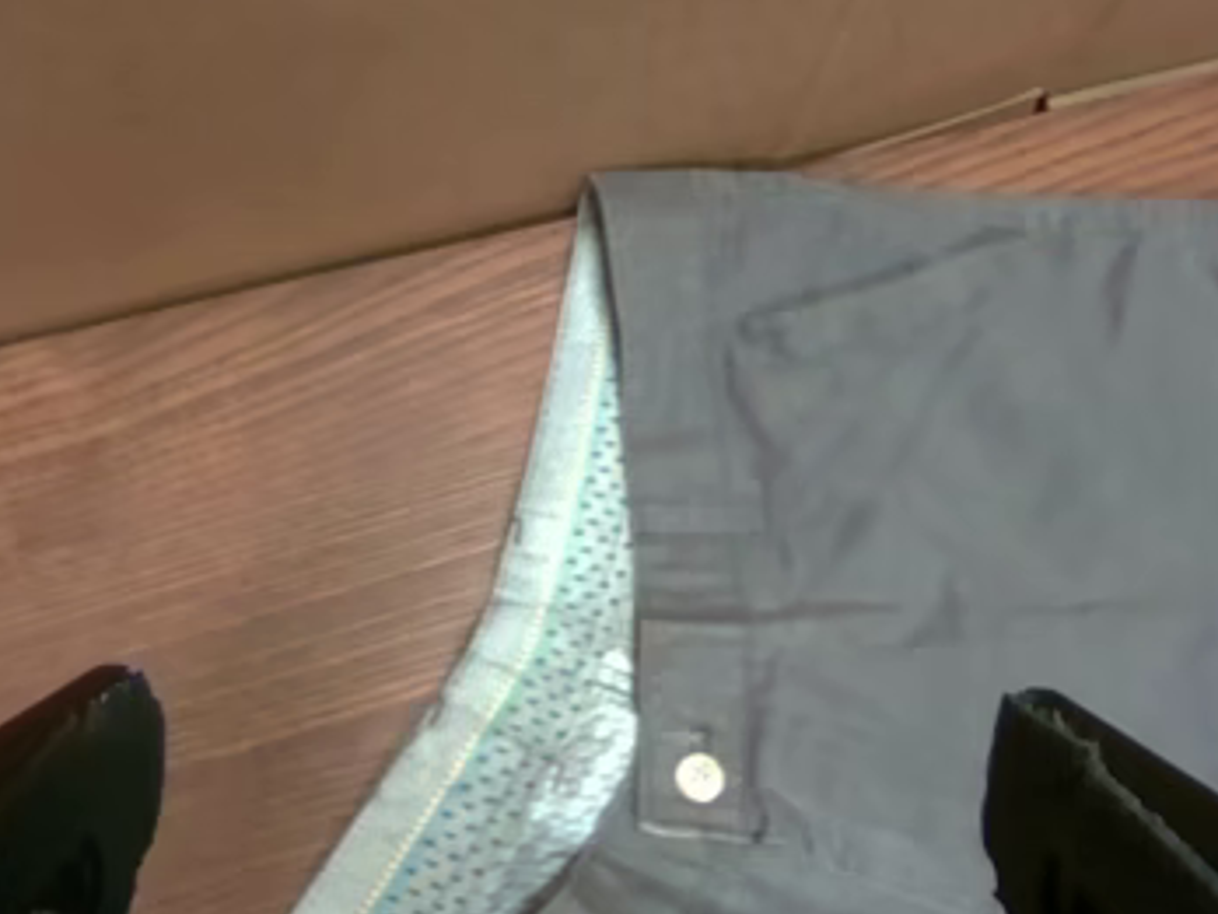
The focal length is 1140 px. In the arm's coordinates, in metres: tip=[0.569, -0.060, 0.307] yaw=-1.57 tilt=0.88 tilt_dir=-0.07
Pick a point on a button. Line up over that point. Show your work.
Button: at (698, 779)
Spot straight below the gripper: (493, 806)
Error right in the picture ≈ 0.069 m
Error up in the picture ≈ 0.009 m
Picture right, in the arm's axes = (cos(yaw), sin(yaw)) = (cos(-1.57), sin(-1.57)) = (0.001, -1.000)
Picture up, in the arm's axes = (-sin(yaw), cos(yaw)) = (1.000, 0.001)
Move = error right × picture right + error up × picture up = 0.069 × (0.001, -1.000) + 0.009 × (1.000, 0.001) = (0.009, -0.069) m
Goal = tip + move = (0.569, -0.060) + (0.009, -0.069) = (0.578, -0.129) m
Length of the move = √(0.009² + (-0.069)²) = 0.070 m
Lined up to begin with (within 0.02 m)? 0.070 ≥ 0.02, so no
